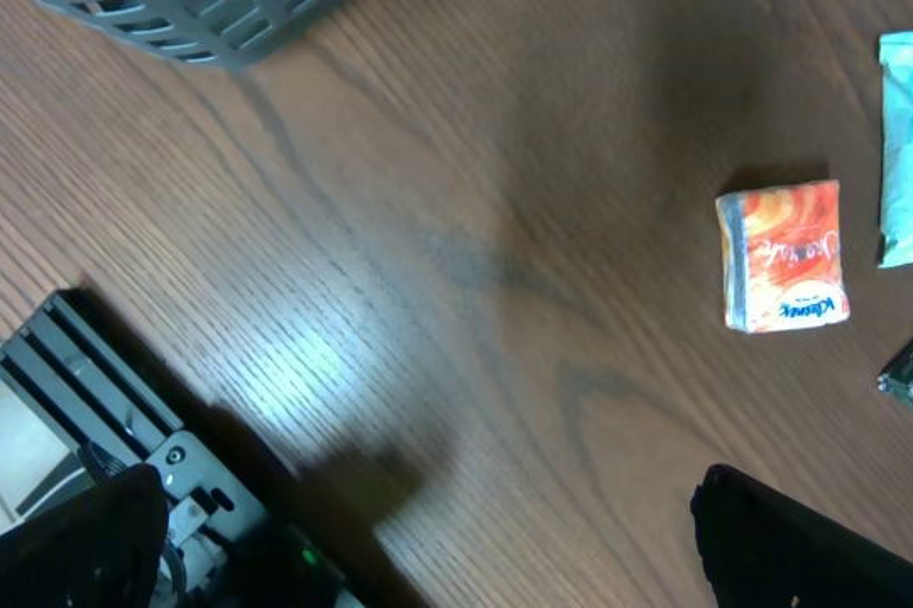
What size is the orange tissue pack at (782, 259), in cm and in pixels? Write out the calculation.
Physical size ≈ 7.1 cm
Opposite edges: (776, 189), (789, 328)
Size in the image = √((789 − 776)² + (328 − 189)²) = 140 px
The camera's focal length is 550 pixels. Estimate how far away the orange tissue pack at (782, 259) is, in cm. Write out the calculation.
Distance from the camera = focal length × physical size / size in the image = 550 × 7.1 / 140 = 27.9 cm
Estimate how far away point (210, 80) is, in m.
0.31
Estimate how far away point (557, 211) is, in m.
0.31
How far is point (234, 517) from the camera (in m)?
0.29
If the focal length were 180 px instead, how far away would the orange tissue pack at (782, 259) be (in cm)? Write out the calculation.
Distance from the camera = focal length × physical size / size in the image = 180 × 7.1 / 140 = 9.1 cm
